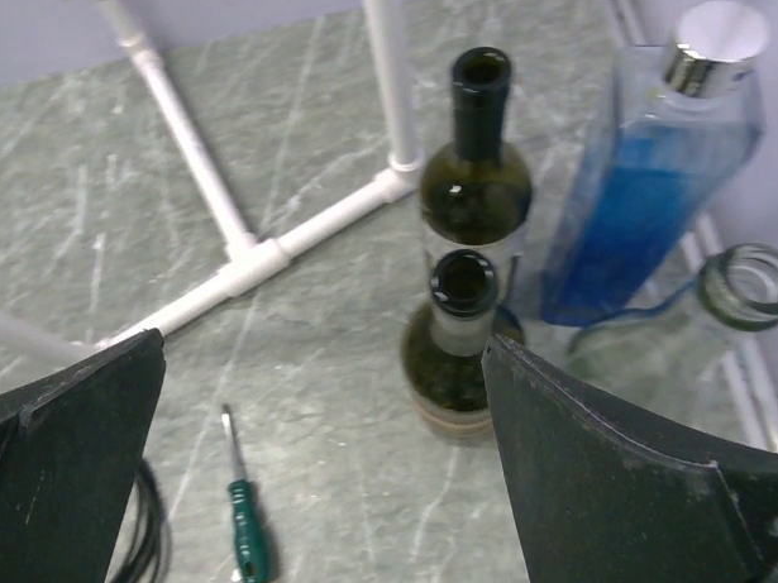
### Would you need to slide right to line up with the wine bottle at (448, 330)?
Yes

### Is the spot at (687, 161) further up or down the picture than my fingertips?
Up

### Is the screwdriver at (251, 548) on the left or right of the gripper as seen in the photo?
Left

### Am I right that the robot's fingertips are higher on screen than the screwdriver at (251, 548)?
Yes

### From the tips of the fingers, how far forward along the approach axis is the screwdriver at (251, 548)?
3.7 cm

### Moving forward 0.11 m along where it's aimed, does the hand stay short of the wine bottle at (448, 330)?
No

